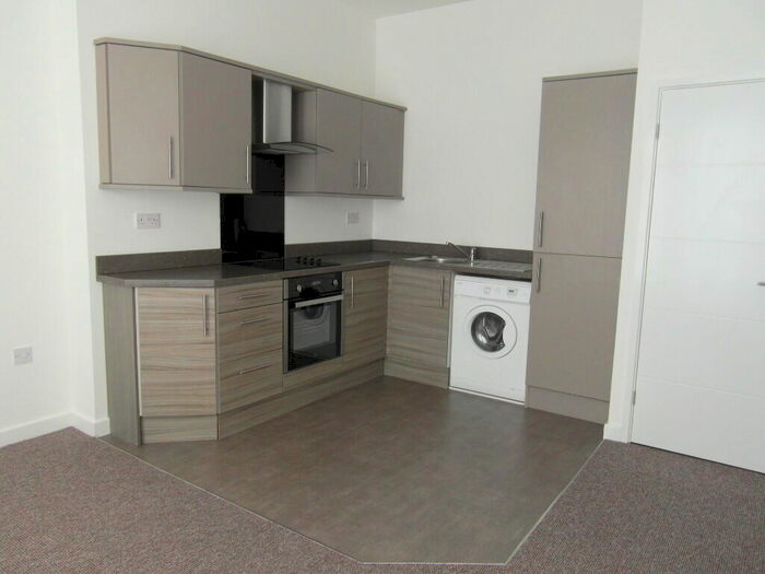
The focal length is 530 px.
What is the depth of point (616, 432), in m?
3.103
